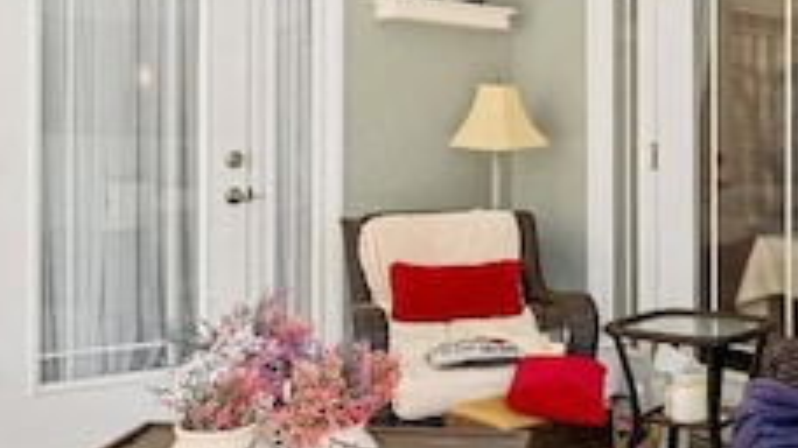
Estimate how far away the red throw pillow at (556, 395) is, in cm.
309.2
